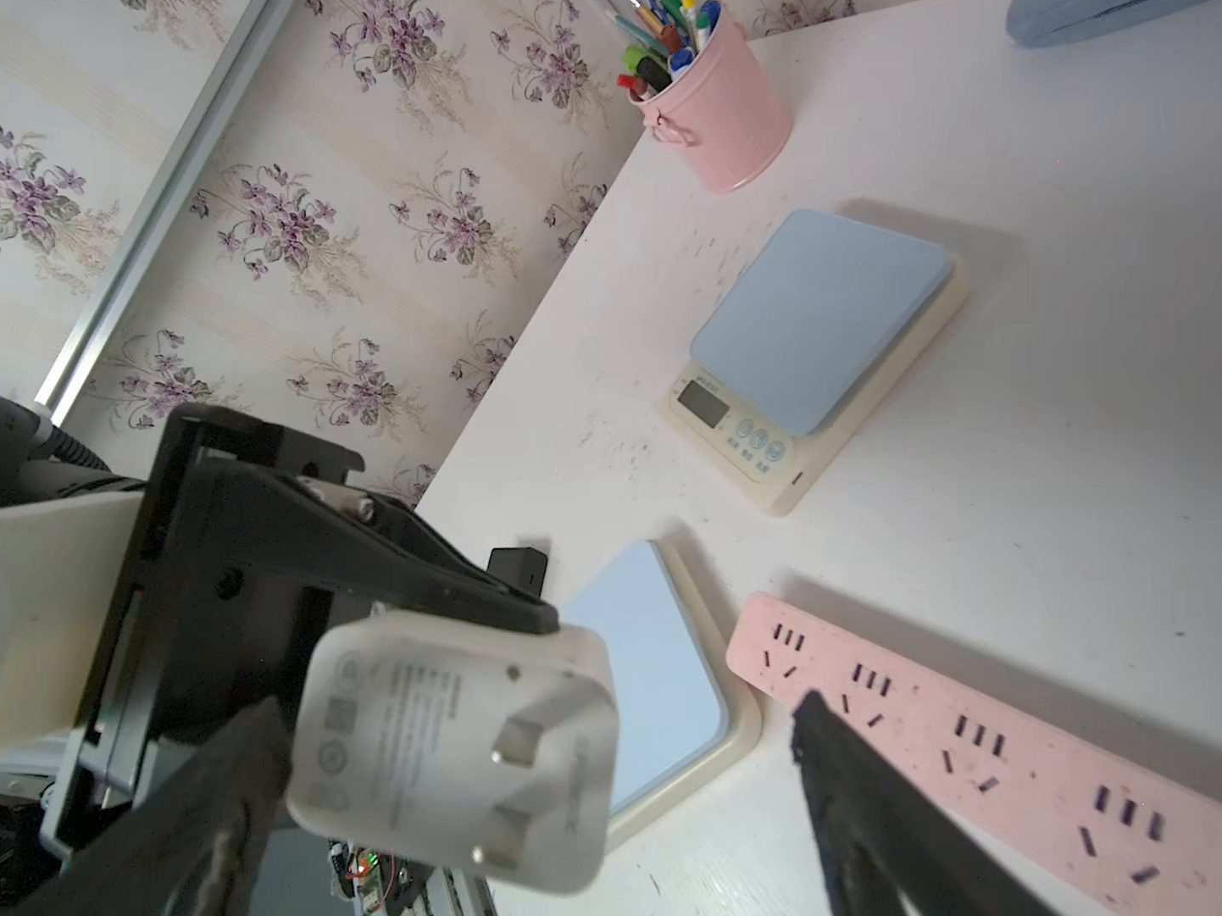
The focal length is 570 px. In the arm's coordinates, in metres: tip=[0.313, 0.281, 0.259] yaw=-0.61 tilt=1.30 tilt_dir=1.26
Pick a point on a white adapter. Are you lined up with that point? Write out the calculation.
White adapter: at (458, 750)
Going straight down, the gripper lands at: (545, 746)
Error right in the image: about -0.012 m
Error up in the image: about 0.000 m
Image right, in the arm's axes = (cos(yaw), sin(yaw)) = (cos(-0.61), sin(-0.61)) = (0.820, -0.573)
Image up, in the arm's axes = (-sin(yaw), cos(yaw)) = (0.573, 0.820)
Move = error right * image right + error up * image up = -0.012 * (0.820, -0.573) + 0.000 * (0.573, 0.820) = (-0.010, 0.007) m
Target = tip + move = (0.313, 0.281) + (-0.010, 0.007) = (0.303, 0.288) m
Length of the move = sqrt((-0.010)^2 + 0.007^2) = 0.012 m
Lined up (within 0.02 m)? 0.012 < 0.02, so yes
